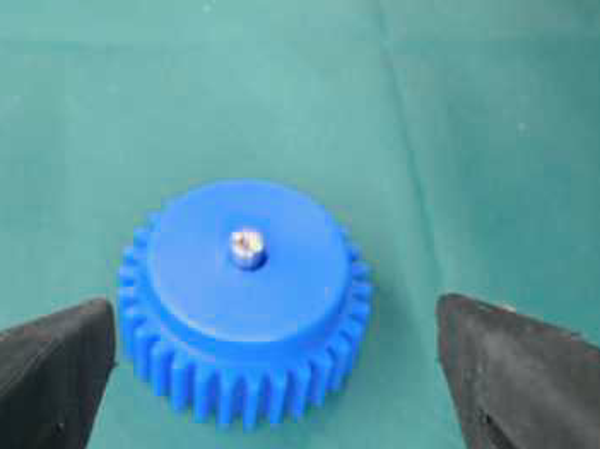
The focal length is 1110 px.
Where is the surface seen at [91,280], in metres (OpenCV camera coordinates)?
(-0.081, 0.022, 0.429)

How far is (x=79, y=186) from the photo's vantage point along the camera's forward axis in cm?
46.0

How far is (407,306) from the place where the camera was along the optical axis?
1.432ft

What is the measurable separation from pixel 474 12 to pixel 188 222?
22.3cm

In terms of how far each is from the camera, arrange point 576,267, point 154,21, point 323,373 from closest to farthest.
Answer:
point 323,373 → point 576,267 → point 154,21

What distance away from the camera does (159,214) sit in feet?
1.348

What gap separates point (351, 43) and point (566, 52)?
0.106m

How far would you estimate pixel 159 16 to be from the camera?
532 millimetres

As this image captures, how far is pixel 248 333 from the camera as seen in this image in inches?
14.84

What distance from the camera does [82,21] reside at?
524 millimetres

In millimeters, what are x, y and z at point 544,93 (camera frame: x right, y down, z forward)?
(115, -62, 525)

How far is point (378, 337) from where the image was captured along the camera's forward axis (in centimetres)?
42.6

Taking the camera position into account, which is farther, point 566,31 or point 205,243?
point 566,31

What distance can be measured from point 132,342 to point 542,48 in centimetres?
26.5

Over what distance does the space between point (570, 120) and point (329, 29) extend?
0.122 metres

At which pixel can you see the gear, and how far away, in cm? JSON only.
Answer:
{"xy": [243, 301], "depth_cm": 38.6}

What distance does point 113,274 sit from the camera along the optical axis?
0.433 m

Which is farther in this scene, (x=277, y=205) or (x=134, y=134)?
(x=134, y=134)
